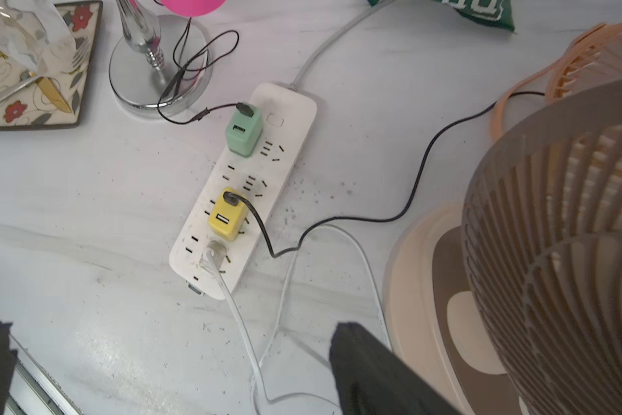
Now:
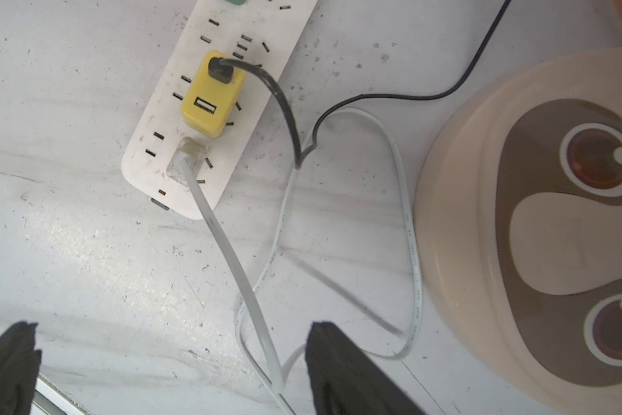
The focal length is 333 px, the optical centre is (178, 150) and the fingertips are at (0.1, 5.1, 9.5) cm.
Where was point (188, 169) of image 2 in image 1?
[213, 262]
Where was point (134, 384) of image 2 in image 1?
out of view
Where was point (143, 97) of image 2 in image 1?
[185, 213]
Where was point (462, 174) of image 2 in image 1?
[407, 277]
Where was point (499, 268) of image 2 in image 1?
[445, 351]
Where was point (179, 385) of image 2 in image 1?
out of view
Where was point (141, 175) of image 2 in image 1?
[182, 266]
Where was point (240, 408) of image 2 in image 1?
out of view
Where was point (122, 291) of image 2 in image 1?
[164, 358]
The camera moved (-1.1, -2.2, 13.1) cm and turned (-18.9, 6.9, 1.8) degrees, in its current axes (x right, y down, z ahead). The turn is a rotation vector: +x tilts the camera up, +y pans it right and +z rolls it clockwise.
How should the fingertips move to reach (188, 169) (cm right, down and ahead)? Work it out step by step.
Same point in image 1: (213, 262)
Lens distortion: small, but non-square pixels can throw off triangulation
Estimated depth ≈ 22.2 cm
Right of the camera = (x − centre x) × depth / focal length = (188 − 178) × 22.2 / 333 = 0.7 cm
Down from the camera = (y − centre y) × depth / focal length = (169 − 150) × 22.2 / 333 = 1.3 cm
Offset = (right, down, depth) − fingertips = (0.7, 1.3, 22.2) − (0.1, 5.1, 9.5) = (0.6, -3.8, 12.7) cm
If I closed now, would that point be between the fingertips? no
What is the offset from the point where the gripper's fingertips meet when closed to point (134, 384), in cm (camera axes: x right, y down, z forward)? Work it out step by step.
Same point in image 1: out of view, so can't triangulate
Estimated depth ≈ 25.9 cm
Right of the camera ≈ -3.4 cm
Down from the camera ≈ 17.0 cm
Offset = (right, down, depth) − fingertips = (-3.4, 17.0, 25.9) − (0.1, 5.1, 9.5) = (-3.5, 11.9, 16.4) cm
If I closed now, would that point be between the fingertips? no
